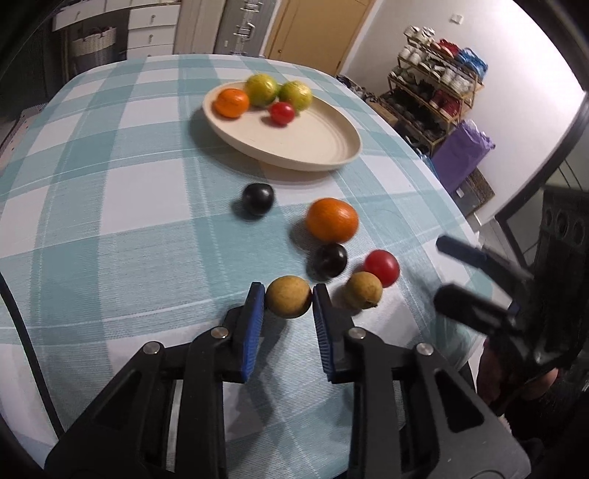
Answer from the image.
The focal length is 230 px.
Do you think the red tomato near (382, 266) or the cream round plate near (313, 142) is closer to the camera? The red tomato
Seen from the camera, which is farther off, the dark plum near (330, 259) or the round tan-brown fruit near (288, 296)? The dark plum
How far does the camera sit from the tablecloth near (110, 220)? Approx. 0.133 m
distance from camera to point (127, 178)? Approx. 0.157 m
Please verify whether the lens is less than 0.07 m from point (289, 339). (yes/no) No
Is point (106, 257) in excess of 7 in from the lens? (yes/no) No
